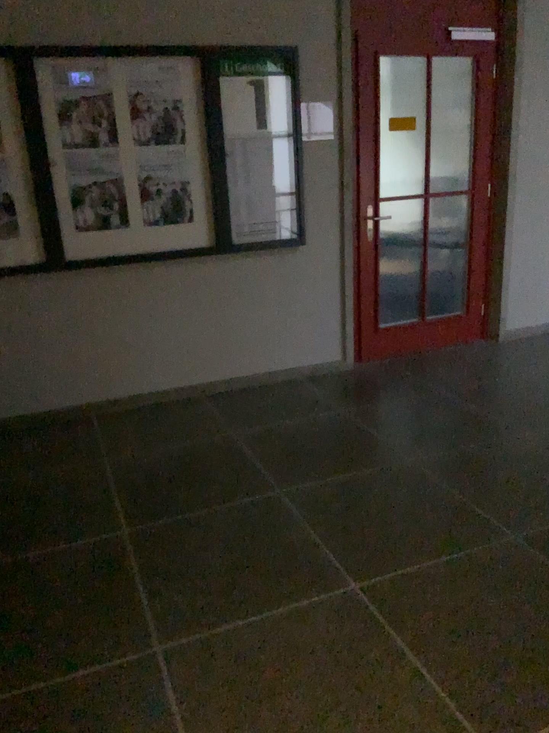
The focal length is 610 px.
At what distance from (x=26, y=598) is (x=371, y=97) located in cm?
339

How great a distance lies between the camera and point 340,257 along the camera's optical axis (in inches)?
158

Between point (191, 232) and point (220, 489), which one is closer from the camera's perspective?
point (220, 489)

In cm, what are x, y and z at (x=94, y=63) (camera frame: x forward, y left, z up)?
(321, 94, 155)

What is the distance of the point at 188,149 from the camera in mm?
3504

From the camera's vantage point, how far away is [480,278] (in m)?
4.50

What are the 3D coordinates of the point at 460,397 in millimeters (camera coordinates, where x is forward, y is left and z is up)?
(3607, -1104, -233)

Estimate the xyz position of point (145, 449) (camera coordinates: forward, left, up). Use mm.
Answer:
(3166, 660, -471)

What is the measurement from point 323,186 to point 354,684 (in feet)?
9.68

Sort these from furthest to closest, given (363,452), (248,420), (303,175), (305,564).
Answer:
(303,175)
(248,420)
(363,452)
(305,564)

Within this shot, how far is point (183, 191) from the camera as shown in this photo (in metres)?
3.56

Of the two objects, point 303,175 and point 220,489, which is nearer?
point 220,489

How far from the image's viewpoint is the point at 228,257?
3.77 m

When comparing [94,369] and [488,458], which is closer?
[488,458]

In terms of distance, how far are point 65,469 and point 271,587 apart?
4.48ft

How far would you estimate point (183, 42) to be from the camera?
132 inches

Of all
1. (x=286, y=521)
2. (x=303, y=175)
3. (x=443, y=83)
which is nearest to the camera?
(x=286, y=521)

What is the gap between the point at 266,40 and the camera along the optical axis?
3.50 m

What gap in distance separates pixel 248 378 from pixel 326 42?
2094 millimetres

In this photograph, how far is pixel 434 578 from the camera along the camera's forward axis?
6.88 ft

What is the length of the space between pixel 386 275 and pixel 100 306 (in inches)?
77.9

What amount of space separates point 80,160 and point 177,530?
6.78 feet

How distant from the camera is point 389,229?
4223 mm
